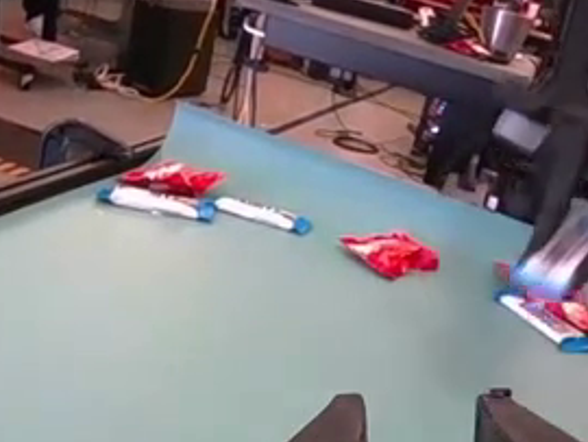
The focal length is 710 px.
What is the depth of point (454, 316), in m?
0.560
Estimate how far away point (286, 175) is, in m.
0.769
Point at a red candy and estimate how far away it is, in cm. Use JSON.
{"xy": [170, 177], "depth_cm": 65.2}
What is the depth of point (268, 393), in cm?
40.1
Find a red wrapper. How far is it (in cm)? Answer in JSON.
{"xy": [393, 251], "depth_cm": 61.8}
